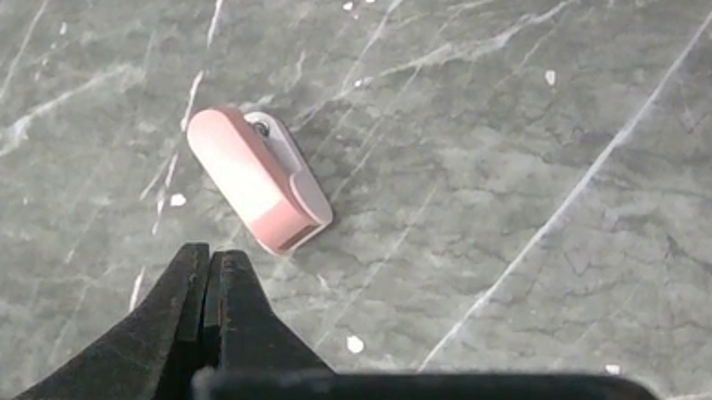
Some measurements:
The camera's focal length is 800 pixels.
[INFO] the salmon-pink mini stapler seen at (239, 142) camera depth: 321 mm
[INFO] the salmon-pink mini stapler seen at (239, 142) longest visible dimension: 65 mm
